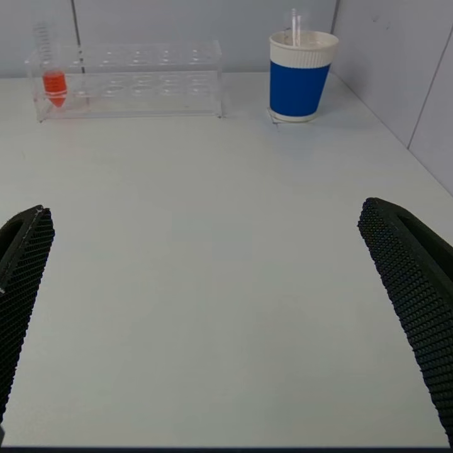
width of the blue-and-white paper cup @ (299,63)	6.4 cm.
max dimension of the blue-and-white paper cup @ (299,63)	10.7 cm.
